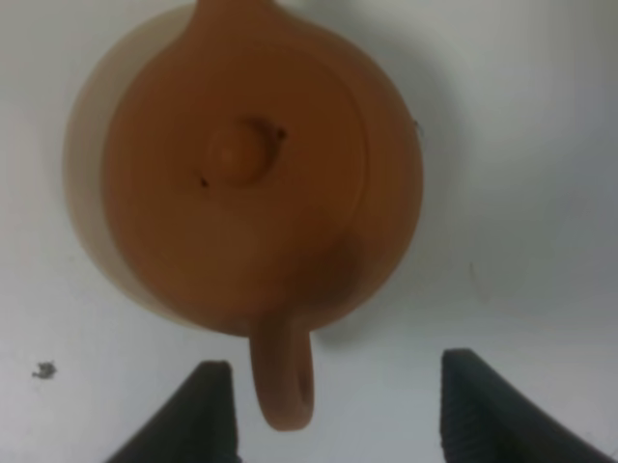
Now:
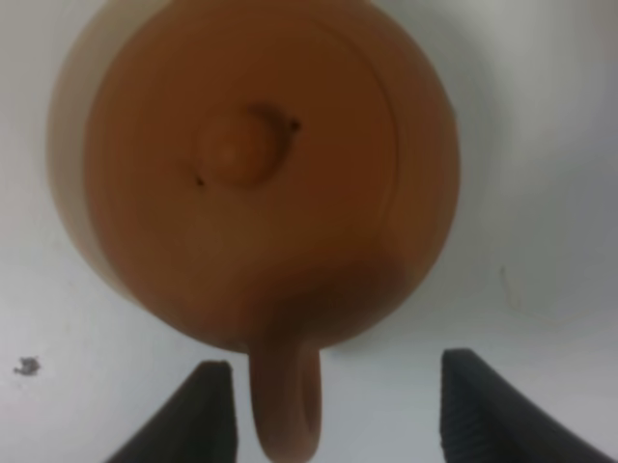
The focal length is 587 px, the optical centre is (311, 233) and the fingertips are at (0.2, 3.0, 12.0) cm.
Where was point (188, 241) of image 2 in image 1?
[194, 232]
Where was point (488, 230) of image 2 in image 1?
[455, 229]
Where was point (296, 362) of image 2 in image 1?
[290, 336]
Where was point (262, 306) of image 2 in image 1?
[260, 285]
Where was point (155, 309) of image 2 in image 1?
[164, 298]
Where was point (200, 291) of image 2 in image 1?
[205, 275]
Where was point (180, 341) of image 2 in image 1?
[183, 338]
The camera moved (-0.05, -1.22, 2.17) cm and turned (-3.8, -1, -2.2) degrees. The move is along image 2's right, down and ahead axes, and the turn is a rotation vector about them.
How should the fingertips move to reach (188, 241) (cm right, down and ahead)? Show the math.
Same point in image 1: (194, 232)
Lens distortion: small
Without the rotation = (194, 232) rotated by (3.8, 1, 2.2) degrees = (205, 189)
Shift in y = 189 − 241 = -52 px
Pixels from centre = 189 − 233 = -44 px
Depth = (focal length × move down − pixels from centre × move ahead) / shift = (587 × (-1.22) − (-44) × 2.17) / (-52) = (-716.14 − (-95.48)) / (-52) = -620.66 / (-52) = 11.9 cm
Right of the camera = (x − centre x) × depth / focal length = (188 − 311) × 11.9 / 587 = -2.5 cm
Down from the camera = (y − centre y) × depth / focal length = (241 − 233) × 11.9 / 587 = 0.2 cm
Offset = (right, down, depth) − fingertips = (-2.5, 0.2, 11.9) − (0.2, 3.0, 12.0) = (-2.7, -2.8, -0.1) cm
Between the fingers? no
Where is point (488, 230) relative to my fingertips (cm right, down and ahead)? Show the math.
Same point in image 1: (455, 229)
Lens distortion: small
Without the rotation = (455, 229) rotated by (3.8, 1, 2.2) degrees = (467, 196)
Shift in y = 196 − 230 = -34 px
Pixels from centre = 196 − 233 = -37 px
Depth = (focal length × move down − pixels from centre × move ahead) / shift = (587 × (-1.22) − (-37) × 2.17) / (-34) = (-716.14 − (-80.29)) / (-34) = -635.85 / (-34) = 18.7 cm
Right of the camera = (x − centre x) × depth / focal length = (488 − 311) × 18.7 / 587 = 5.6 cm
Down from the camera = (y − centre y) × depth / focal length = (230 − 233) × 18.7 / 587 = -0.1 cm
Offset = (right, down, depth) − fingertips = (5.6, -0.1, 18.7) − (0.2, 3.0, 12.0) = (5.4, -3.1, 6.7) cm
Between the fingers? no
